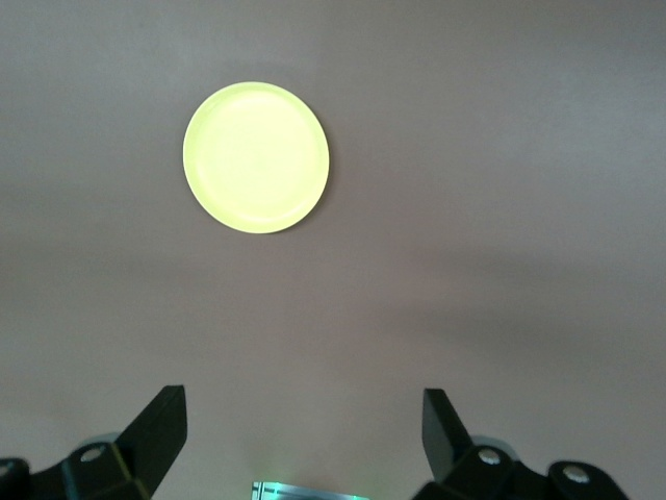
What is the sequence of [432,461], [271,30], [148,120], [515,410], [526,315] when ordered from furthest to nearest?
[515,410] > [526,315] > [148,120] > [271,30] > [432,461]

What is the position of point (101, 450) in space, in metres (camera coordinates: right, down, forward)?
(-0.063, 0.054, 0.108)

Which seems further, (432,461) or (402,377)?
(402,377)

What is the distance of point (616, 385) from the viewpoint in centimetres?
56.4

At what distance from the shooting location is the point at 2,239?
551mm

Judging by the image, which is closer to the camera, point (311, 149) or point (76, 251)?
point (311, 149)

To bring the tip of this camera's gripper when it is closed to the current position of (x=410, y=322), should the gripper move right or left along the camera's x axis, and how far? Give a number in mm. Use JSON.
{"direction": "right", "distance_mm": 113}

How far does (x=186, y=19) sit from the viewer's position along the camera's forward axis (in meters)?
0.47

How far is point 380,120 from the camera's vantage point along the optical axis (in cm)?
49.1

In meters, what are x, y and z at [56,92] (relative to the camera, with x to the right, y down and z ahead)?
(-0.349, -0.199, 0.498)

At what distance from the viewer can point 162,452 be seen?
12.8cm

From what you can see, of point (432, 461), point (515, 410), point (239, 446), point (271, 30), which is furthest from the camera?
point (239, 446)

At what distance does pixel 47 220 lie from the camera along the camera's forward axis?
54.1cm

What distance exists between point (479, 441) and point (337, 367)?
240mm

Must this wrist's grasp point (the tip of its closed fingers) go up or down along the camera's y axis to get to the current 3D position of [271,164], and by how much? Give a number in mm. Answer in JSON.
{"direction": "up", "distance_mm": 170}

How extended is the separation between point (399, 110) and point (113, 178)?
1.233 ft

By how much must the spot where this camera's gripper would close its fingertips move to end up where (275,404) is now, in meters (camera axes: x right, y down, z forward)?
(-0.078, 0.166, 0.429)

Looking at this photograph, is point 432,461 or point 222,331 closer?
point 432,461

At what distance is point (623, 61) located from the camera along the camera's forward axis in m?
0.46

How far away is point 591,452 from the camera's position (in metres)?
0.59

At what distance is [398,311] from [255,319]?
0.20m

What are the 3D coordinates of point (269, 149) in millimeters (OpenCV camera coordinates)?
(-84, -128, 505)

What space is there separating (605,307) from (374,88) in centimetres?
42.0

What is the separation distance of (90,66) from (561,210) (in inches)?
24.17

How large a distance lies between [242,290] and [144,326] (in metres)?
0.16

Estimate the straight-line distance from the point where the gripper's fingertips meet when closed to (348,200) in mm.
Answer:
376

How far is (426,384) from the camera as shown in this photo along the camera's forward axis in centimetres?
57.1
